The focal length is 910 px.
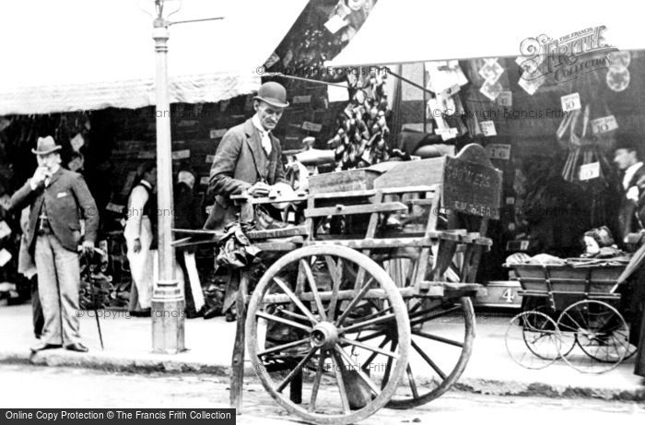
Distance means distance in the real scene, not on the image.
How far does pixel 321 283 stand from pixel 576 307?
2.47 metres

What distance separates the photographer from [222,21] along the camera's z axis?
1105cm

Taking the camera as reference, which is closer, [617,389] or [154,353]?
[617,389]

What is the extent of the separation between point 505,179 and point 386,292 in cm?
549

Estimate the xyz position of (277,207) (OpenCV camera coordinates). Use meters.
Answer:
(-0.35, -0.04, 7.10)

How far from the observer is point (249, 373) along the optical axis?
8281mm

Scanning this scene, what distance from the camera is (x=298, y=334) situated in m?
6.76

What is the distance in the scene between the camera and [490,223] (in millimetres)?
10984

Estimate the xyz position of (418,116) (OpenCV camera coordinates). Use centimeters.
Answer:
(116, -115, 1097)

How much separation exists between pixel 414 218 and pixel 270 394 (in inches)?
73.1

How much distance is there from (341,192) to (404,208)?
0.53 m

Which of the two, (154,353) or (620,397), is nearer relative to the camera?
(620,397)

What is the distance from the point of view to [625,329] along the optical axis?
7797mm

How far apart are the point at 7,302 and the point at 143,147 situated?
3155 mm

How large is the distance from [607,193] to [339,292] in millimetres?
5232

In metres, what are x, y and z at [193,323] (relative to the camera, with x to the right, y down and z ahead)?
(-1.56, 1.34, 11.09)

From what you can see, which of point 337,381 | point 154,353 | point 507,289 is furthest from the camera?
point 507,289

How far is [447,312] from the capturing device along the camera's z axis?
652cm

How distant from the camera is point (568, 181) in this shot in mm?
10406

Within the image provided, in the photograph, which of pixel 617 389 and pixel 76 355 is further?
pixel 76 355

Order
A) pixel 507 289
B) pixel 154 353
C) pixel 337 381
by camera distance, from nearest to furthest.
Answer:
pixel 337 381
pixel 154 353
pixel 507 289

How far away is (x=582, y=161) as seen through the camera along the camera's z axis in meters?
10.3

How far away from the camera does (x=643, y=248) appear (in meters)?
7.23
